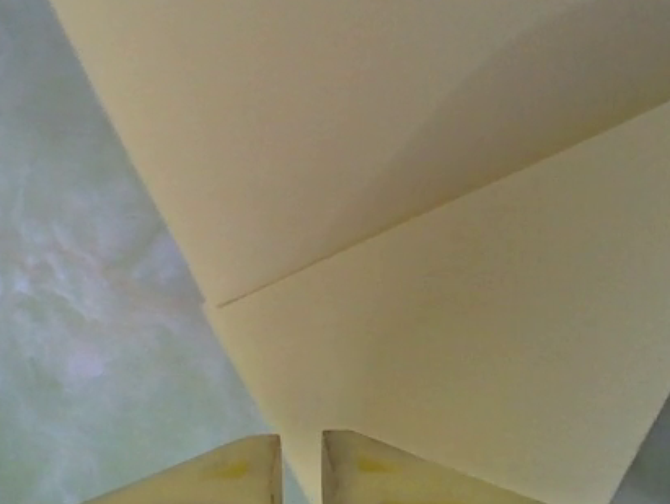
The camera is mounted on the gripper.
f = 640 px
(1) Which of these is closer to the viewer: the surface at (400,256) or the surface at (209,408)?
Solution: The surface at (400,256)
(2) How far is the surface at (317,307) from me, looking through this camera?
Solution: 11.7 centimetres
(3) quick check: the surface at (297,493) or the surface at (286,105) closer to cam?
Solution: The surface at (286,105)
